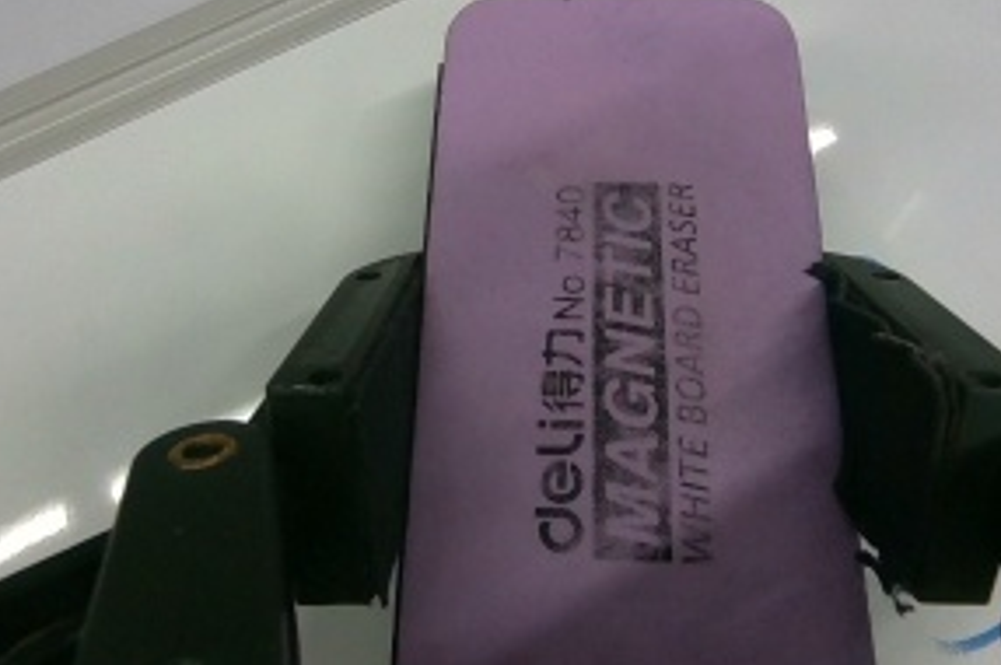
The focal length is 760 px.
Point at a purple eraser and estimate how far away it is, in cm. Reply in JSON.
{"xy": [631, 575], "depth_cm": 7.6}
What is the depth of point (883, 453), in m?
0.073
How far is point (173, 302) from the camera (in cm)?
12.5
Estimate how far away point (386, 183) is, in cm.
13.3
